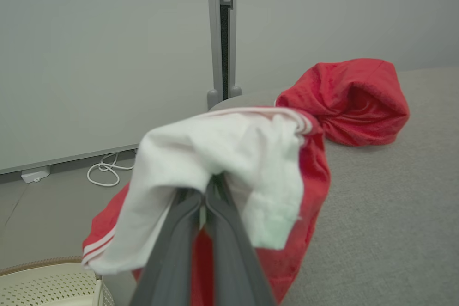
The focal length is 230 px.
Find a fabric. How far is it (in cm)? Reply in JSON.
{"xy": [347, 91], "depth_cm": 26.3}
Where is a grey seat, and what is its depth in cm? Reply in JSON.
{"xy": [402, 265], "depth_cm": 18.8}
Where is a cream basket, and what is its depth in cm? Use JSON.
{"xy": [39, 293], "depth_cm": 47.4}
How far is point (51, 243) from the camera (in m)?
0.637
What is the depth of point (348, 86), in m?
0.257
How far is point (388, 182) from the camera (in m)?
0.247
